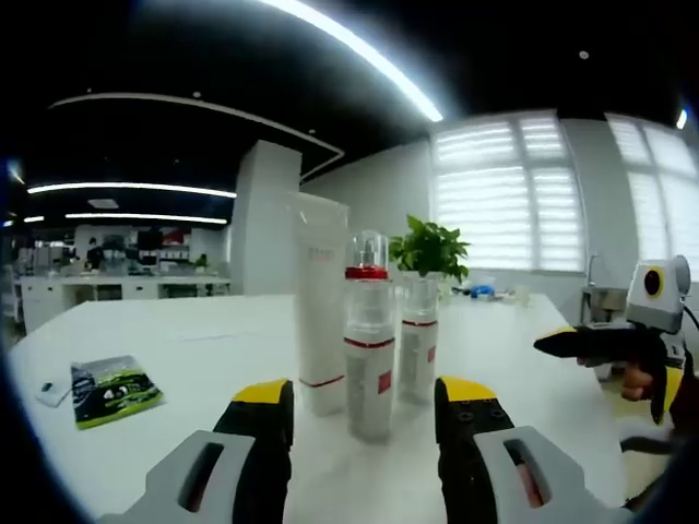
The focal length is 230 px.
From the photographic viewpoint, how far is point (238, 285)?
2516 millimetres

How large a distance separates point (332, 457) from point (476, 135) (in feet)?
9.40

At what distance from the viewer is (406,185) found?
2.59 m

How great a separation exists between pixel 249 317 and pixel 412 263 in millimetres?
602

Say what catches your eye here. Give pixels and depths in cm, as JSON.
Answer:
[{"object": "tall white tube", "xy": [320, 300], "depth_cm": 17.5}]

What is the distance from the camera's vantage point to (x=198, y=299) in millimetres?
751

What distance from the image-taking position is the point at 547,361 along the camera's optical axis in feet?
0.81

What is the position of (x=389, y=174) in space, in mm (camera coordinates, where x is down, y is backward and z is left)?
(-1312, -2751, -372)

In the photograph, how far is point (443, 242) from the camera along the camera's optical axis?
0.90m

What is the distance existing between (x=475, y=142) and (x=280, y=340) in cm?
270.7

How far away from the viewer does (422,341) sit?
0.19 meters

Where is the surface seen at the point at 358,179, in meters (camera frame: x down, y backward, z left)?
(-1.372, -3.079, 0.022)

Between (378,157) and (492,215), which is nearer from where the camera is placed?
(492,215)

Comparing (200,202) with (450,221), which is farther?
(200,202)

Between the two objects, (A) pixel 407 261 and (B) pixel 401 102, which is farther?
(B) pixel 401 102

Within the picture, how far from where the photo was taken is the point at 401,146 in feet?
8.59

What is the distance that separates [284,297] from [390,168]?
241.4cm

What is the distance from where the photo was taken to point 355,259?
0.743ft
